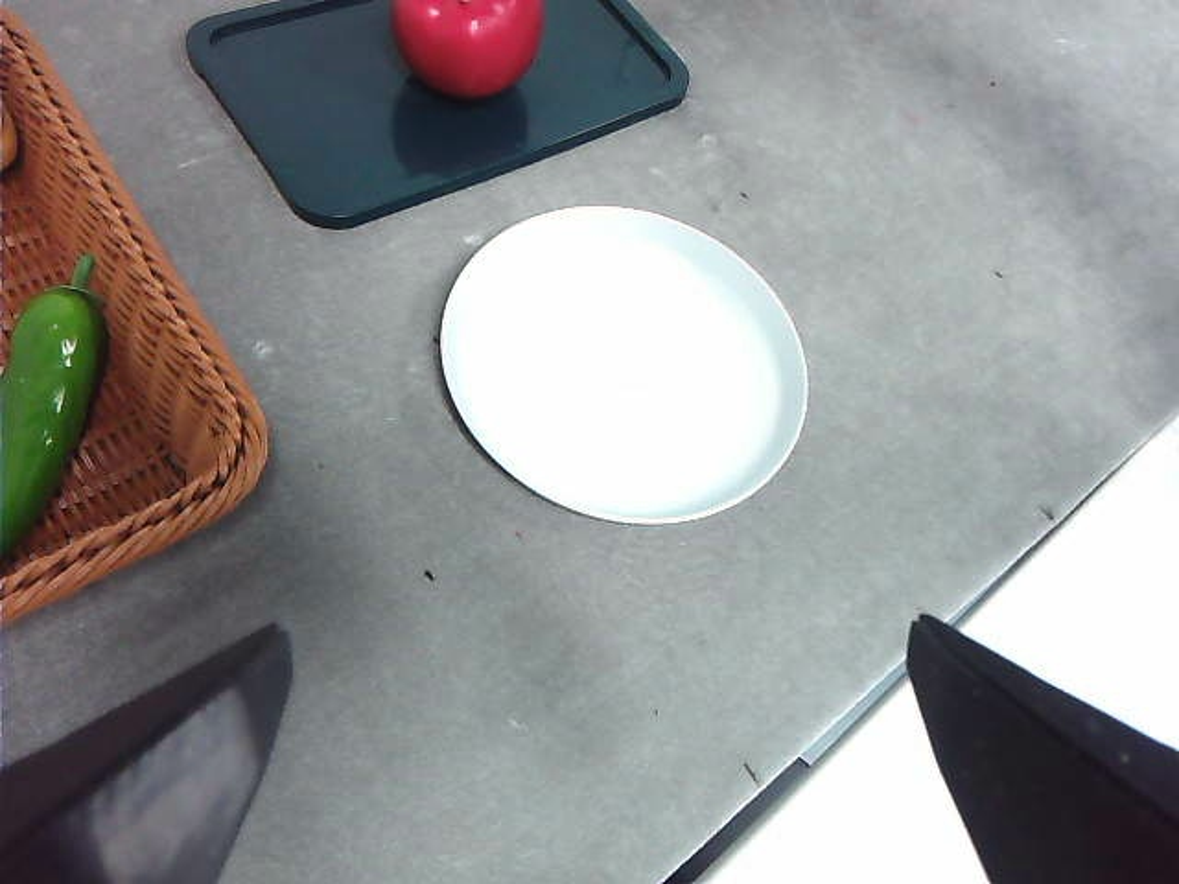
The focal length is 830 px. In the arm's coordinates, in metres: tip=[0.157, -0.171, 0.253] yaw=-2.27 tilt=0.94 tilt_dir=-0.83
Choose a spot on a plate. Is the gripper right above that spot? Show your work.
Plate: at (625, 361)
Going straight down, the gripper lands at: (500, 849)
Offset right in the picture ≈ 0.048 m
Offset up in the picture ≈ 0.224 m
Picture right, in the arm's axes = (cos(yaw), sin(yaw)) = (cos(-2.27), sin(-2.27)) = (-0.644, -0.765)
Picture up, in the arm's axes = (-sin(yaw), cos(yaw)) = (0.765, -0.644)
Move = offset right × picture right + offset up × picture up = 0.048 × (-0.644, -0.765) + 0.224 × (0.765, -0.644) = (0.140, -0.181) m
New position = tip + move = (0.157, -0.171) + (0.140, -0.181) = (0.297, -0.352) m
Length of the move = √(0.140² + (-0.181)²) = 0.229 m
Lined up (within 0.02 m)? 0.229 ≥ 0.02, so no
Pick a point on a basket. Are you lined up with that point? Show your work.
Basket: at (175, 395)
Going straight down, the gripper lands at: (500, 849)
Offset right in the picture ≈ -0.142 m
Offset up in the picture ≈ 0.154 m
Picture right, in the arm's axes = (cos(yaw), sin(yaw)) = (cos(-2.27), sin(-2.27)) = (-0.644, -0.765)
Picture up, in the arm's axes = (-sin(yaw), cos(yaw)) = (0.765, -0.644)
Move = offset right × picture right + offset up × picture up = -0.142 × (-0.644, -0.765) + 0.154 × (0.765, -0.644) = (0.209, 0.009) m
New position = tip + move = (0.157, -0.171) + (0.209, 0.009) = (0.366, -0.162) m
Length of the move = √(0.209² + 0.009²) = 0.209 m
Lined up (within 0.02 m)? 0.209 ≥ 0.02, so no
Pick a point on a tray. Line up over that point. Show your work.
Tray: at (334, 129)
Going straight down, the gripper lands at: (500, 849)
Offset right in the picture ≈ -0.116 m
Offset up in the picture ≈ 0.353 m
Picture right, in the arm's axes = (cos(yaw), sin(yaw)) = (cos(-2.27), sin(-2.27)) = (-0.644, -0.765)
Picture up, in the arm's axes = (-sin(yaw), cos(yaw)) = (0.765, -0.644)
Move = offset right × picture right + offset up × picture up = -0.116 × (-0.644, -0.765) + 0.353 × (0.765, -0.644) = (0.345, -0.139) m
New position = tip + move = (0.157, -0.171) + (0.345, -0.139) = (0.502, -0.310) m
Length of the move = √(0.345² + (-0.139)²) = 0.372 m
Already lined up (within 0.02 m)? 0.372 ≥ 0.02, so no
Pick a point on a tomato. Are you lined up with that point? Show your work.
Tomato: at (470, 41)
Going straight down, the gripper lands at: (500, 849)
Offset right in the picture ≈ -0.047 m
Offset up in the picture ≈ 0.382 m
Picture right, in the arm's axes = (cos(yaw), sin(yaw)) = (cos(-2.27), sin(-2.27)) = (-0.644, -0.765)
Picture up, in the arm's axes = (-sin(yaw), cos(yaw)) = (0.765, -0.644)
Move = offset right × picture right + offset up × picture up = -0.047 × (-0.644, -0.765) + 0.382 × (0.765, -0.644) = (0.322, -0.210) m
New position = tip + move = (0.157, -0.171) + (0.322, -0.210) = (0.479, -0.381) m
Length of the move = √(0.322² + (-0.210)²) = 0.384 m
Lined up (within 0.02 m)? 0.384 ≥ 0.02, so no
